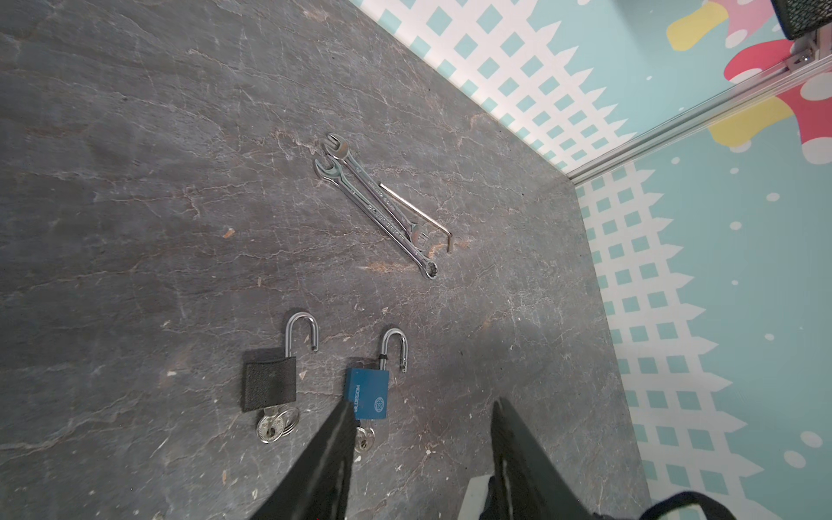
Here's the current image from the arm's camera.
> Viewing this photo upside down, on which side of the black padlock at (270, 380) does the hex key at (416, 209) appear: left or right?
Left
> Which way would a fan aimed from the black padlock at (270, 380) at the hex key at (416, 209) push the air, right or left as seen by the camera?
Right
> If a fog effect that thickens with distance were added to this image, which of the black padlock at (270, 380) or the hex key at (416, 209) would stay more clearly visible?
The black padlock
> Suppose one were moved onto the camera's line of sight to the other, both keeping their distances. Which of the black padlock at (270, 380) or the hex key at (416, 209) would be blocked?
The hex key
